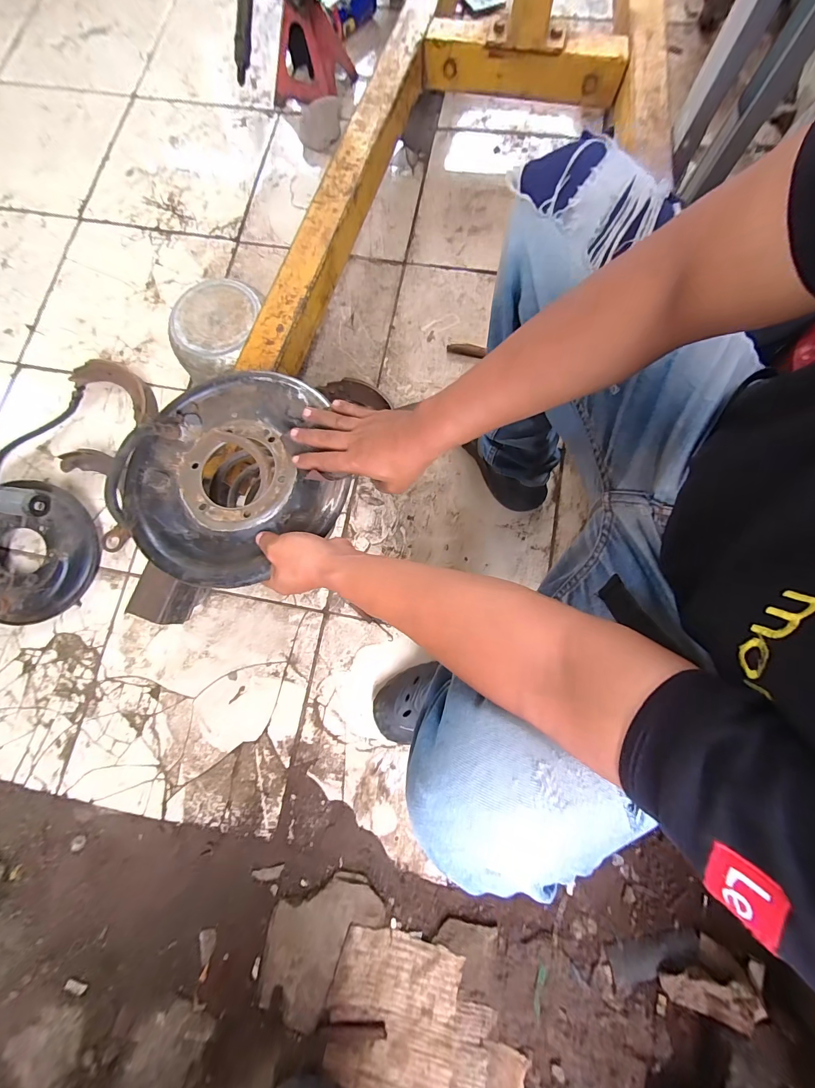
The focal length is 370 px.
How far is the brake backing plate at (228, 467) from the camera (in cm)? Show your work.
Opposite edges: (135, 545), (329, 401)
Actual size: about 28.4 cm
Size in pixels = sqrt((329 - 135)^2 + (545 - 401)^2) = 242 px
Distance from the camera = focal length * actual size / size in pixels = 370 * 28.4 / 242 = 43.4 cm
